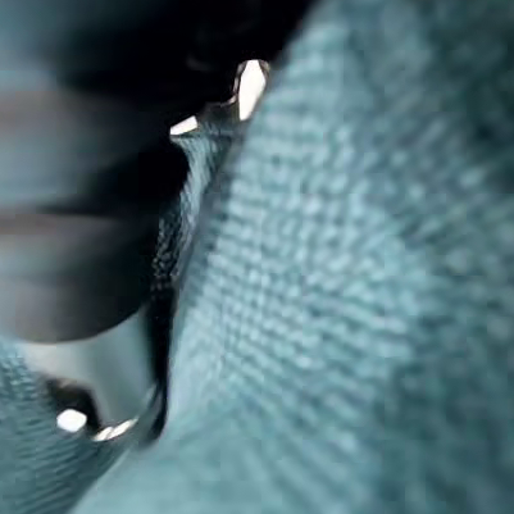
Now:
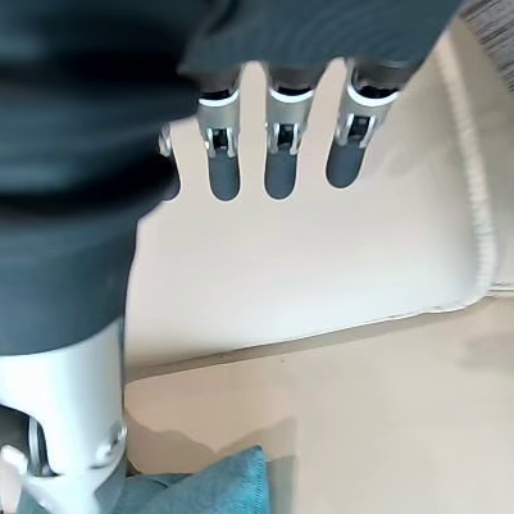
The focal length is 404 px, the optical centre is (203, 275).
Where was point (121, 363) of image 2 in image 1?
on the gripper
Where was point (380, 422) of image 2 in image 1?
out of view
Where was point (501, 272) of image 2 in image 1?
out of view
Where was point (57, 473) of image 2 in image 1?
on the gripper
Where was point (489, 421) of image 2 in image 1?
out of view
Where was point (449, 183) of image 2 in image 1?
out of view
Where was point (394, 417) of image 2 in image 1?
out of view
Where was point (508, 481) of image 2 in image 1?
out of view
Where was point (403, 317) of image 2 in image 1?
out of view
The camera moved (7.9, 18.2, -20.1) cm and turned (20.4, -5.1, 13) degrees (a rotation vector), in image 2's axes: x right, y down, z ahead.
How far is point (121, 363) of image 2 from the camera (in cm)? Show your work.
Same point in image 1: it moves with the camera, so can't triangulate
Depth by eye ≈ 7.8 cm
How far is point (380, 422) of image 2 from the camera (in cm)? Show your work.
Same point in image 1: out of view, so can't triangulate
Depth by eye ≈ 31.4 cm
